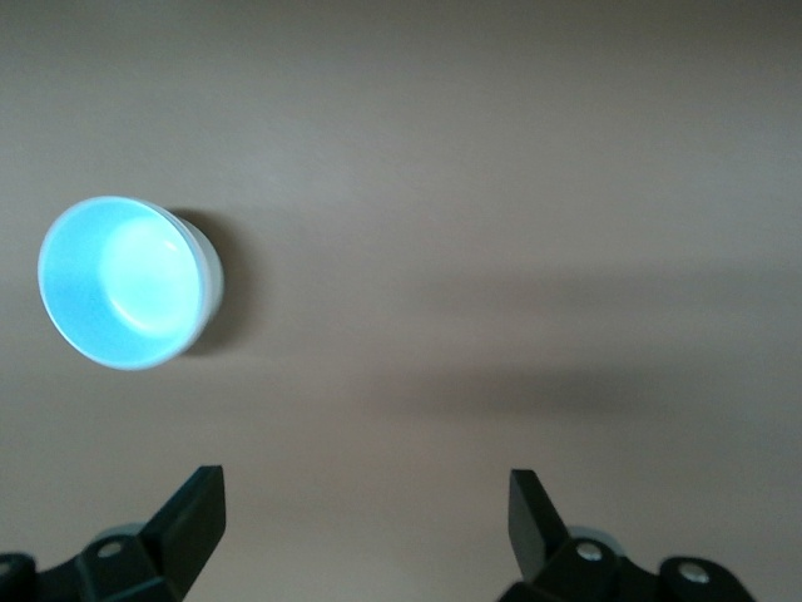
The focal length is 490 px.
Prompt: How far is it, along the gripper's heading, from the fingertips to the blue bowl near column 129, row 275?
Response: 21.7 cm

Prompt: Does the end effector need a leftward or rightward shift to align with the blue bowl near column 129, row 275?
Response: left

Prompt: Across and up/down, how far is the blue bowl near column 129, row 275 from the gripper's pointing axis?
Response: 19.9 cm left, 5.7 cm up

